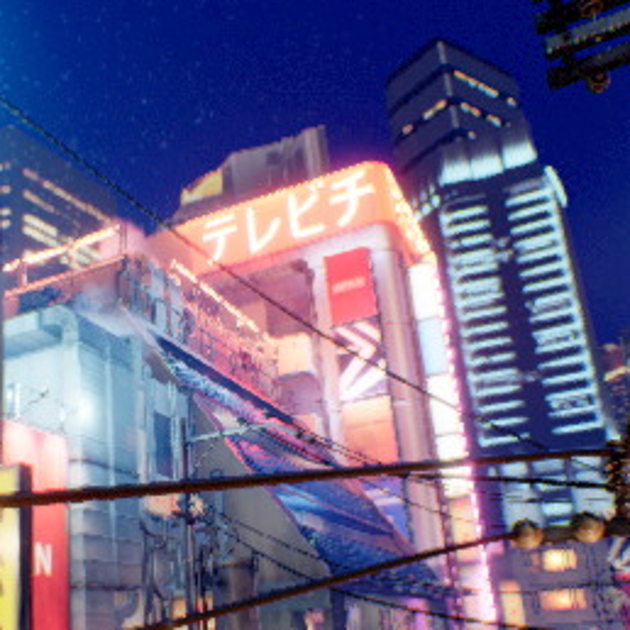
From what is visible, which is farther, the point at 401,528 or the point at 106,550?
the point at 401,528

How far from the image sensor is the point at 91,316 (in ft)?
83.9

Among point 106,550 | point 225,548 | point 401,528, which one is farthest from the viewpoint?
point 401,528

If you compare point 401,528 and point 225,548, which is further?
point 401,528

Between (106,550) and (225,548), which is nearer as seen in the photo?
(106,550)

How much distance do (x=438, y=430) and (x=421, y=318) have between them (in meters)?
6.72

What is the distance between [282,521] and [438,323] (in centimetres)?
2689

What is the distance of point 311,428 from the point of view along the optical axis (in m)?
41.8

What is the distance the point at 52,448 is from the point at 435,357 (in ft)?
109

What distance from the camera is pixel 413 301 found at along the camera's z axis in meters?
47.2

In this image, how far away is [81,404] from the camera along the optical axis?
48.3 ft

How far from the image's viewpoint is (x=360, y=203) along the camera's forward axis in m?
48.5

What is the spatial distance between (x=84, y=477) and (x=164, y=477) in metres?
4.23

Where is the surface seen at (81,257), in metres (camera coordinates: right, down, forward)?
(-23.08, -5.39, 75.07)

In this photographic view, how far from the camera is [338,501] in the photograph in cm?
3036

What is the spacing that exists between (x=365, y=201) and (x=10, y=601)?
1616 inches

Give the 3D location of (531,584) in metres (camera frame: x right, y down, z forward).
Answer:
(16.38, 21.23, 61.56)

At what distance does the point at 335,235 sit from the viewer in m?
48.3

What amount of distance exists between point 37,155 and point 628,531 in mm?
81449

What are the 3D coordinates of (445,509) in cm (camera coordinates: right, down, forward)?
(694, 1090, 4357)

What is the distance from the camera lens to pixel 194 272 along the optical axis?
5092 cm

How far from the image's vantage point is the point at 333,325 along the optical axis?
45459 millimetres

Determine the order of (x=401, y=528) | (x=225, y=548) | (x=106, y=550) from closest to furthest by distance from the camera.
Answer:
(x=106, y=550) → (x=225, y=548) → (x=401, y=528)
